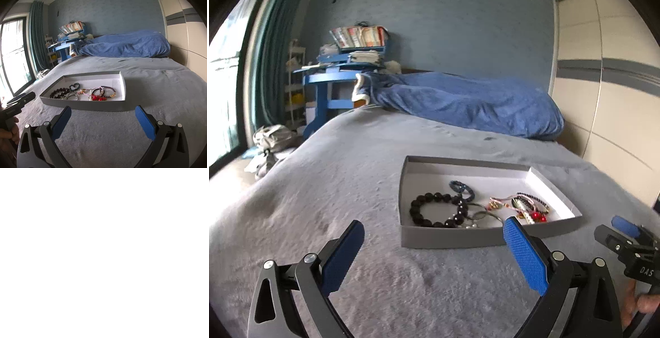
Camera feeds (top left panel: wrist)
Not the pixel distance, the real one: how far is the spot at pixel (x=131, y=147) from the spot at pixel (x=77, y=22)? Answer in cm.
Roughly 203.9 centimeters in a straight line.

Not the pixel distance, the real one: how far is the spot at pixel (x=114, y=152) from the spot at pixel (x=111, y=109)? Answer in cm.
Roughly 10.5 centimeters in a straight line.

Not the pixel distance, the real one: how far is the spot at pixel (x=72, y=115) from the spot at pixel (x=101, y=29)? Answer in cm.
Roughly 184.4 centimeters in a straight line.

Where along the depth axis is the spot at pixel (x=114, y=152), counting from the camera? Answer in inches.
About 4.0 inches from the camera.

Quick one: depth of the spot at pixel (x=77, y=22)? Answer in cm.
132.1 centimeters, roughly.

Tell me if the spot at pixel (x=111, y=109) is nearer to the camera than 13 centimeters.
Nope.

